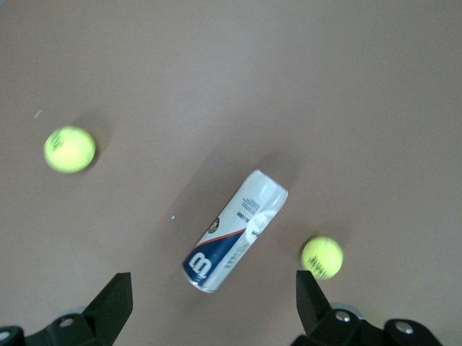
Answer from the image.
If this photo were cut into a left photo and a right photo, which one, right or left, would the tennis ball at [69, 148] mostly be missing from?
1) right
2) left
1
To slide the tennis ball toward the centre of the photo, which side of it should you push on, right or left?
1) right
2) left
2
